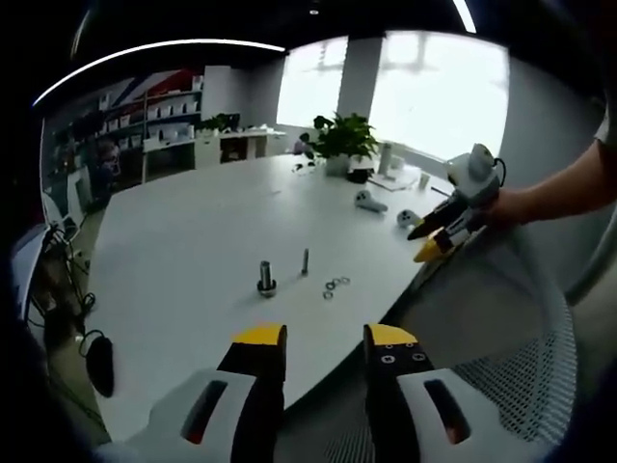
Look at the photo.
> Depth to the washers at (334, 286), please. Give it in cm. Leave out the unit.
40.0
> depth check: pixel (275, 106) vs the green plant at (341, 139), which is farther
pixel (275, 106)
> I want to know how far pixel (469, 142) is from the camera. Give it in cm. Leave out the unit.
180.4
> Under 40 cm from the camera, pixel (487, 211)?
yes
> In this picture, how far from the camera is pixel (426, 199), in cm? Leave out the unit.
101.7
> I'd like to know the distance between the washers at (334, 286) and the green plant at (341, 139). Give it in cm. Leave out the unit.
84.9
